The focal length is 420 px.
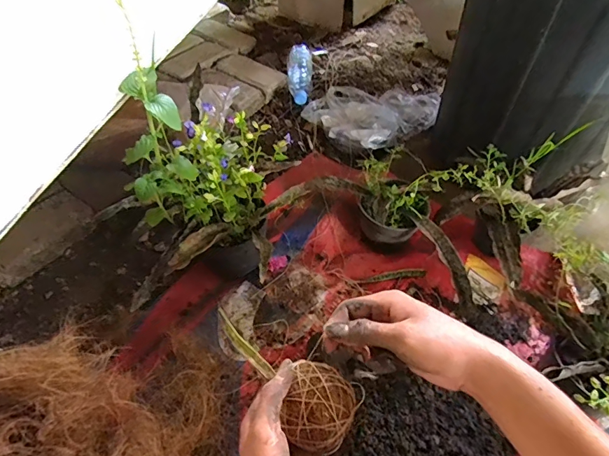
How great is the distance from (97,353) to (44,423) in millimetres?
107

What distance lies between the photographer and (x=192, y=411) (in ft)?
1.994

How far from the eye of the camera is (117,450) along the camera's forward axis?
51.7 centimetres

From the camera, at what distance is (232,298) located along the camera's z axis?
76.0 centimetres

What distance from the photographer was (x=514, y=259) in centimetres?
73.1

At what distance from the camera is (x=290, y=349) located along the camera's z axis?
0.705 m

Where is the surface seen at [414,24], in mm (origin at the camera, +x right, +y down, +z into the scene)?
(407, -751, 1552)

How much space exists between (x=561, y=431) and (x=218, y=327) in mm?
532

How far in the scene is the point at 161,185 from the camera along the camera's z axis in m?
0.629

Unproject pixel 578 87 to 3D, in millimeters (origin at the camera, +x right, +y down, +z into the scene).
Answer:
(453, -232, 695)

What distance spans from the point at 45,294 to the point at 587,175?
1.035 meters

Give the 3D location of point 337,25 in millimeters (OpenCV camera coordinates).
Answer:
(114, -694, 1438)

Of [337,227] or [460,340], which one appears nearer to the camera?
[460,340]

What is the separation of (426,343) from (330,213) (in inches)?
22.18

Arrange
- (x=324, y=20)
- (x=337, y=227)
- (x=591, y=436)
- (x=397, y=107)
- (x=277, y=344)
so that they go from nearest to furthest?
(x=591, y=436)
(x=277, y=344)
(x=337, y=227)
(x=397, y=107)
(x=324, y=20)

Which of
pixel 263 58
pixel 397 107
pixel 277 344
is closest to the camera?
pixel 277 344

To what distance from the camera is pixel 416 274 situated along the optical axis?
799 millimetres

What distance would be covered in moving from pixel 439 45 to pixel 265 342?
3.706ft

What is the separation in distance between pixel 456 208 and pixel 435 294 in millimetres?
173

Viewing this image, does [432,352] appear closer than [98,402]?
Yes

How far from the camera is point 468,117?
2.966 ft

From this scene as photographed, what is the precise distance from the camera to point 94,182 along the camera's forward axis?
35.72 inches

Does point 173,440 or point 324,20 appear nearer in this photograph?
point 173,440
